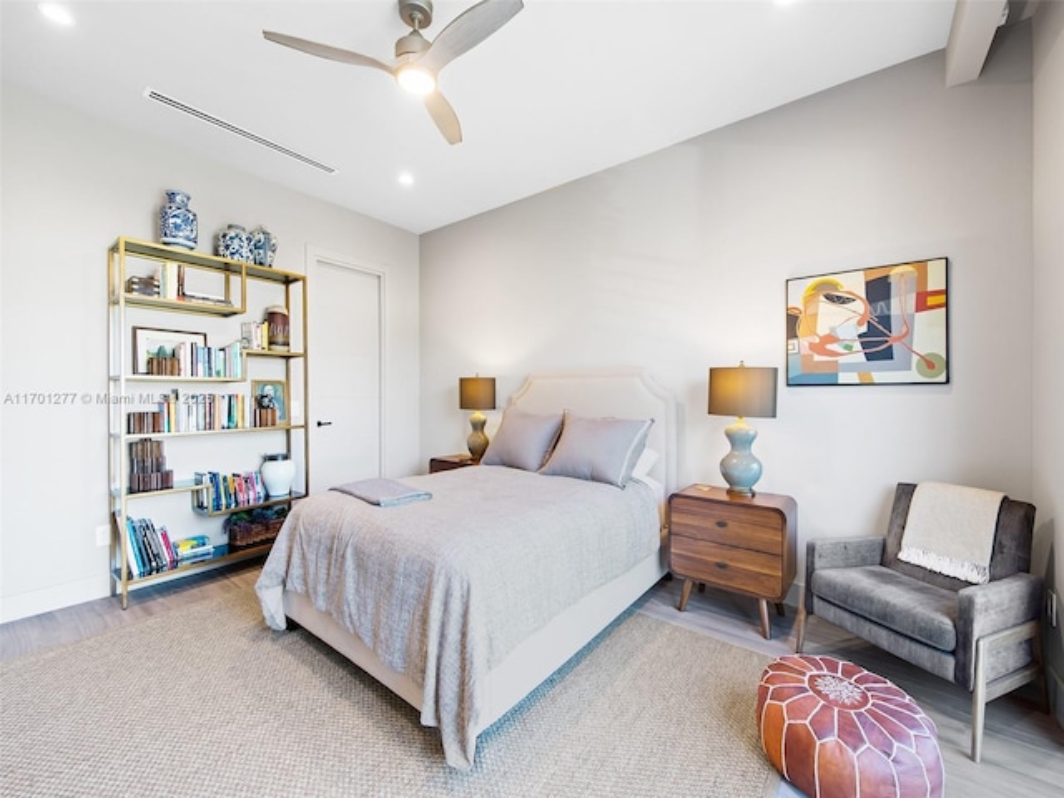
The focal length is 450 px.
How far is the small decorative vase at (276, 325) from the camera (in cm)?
353.3
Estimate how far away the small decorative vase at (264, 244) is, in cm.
344.1
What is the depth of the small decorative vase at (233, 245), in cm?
327.3
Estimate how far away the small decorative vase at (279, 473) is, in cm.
347.5
